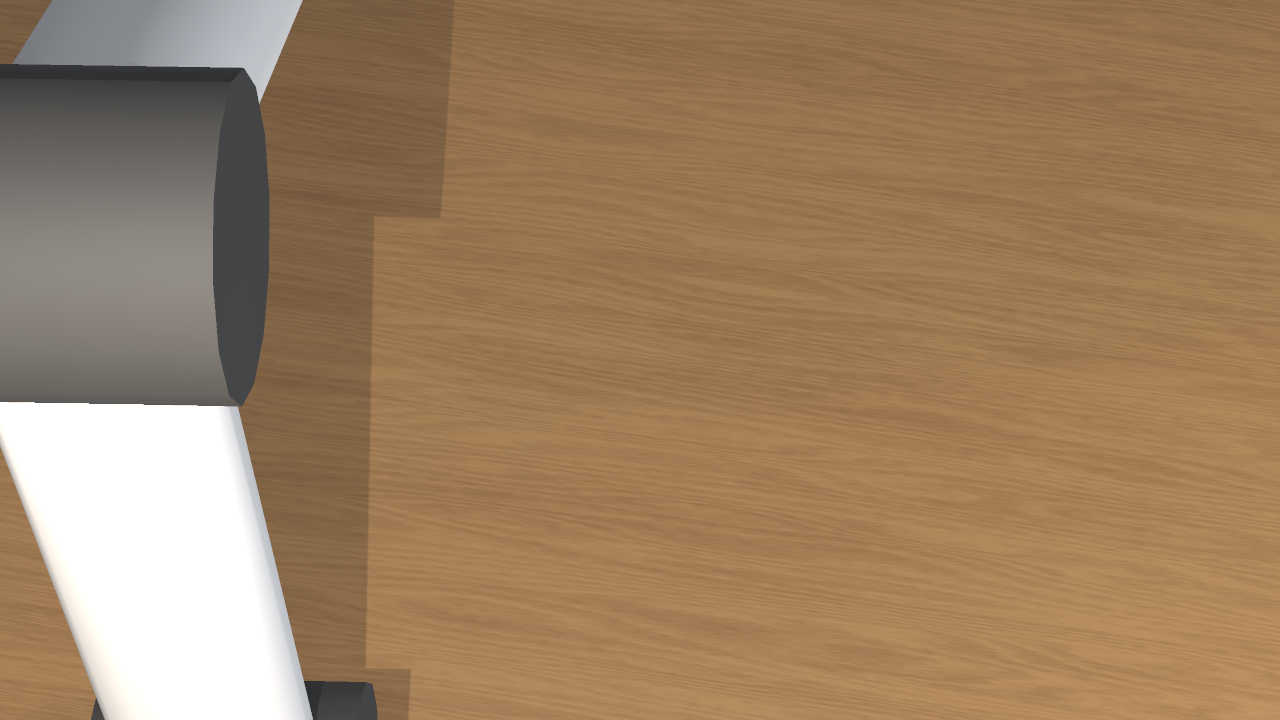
Pixel [1, 492] has a depth from the camera of 130.0 cm.
The 3D distance between pixel [137, 31] and pixel [769, 436] comes to 54.8 cm.
From where the picture was taken, pixel [702, 350] is about 132.3 cm away.
